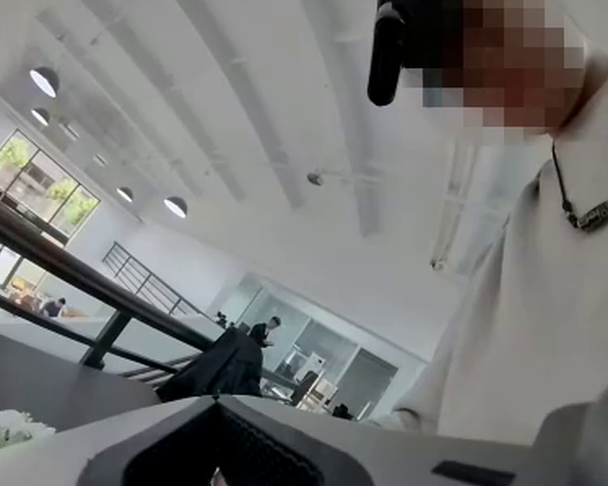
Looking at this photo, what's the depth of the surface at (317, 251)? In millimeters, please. Roughly 4286 mm
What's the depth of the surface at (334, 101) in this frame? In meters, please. Roughly 2.379 m
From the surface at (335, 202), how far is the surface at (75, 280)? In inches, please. Roughly 126.9 in
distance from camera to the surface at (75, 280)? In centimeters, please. Roughly 49.2 cm
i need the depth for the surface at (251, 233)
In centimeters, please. Roughly 463.7 cm
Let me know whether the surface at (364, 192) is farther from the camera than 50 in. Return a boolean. True
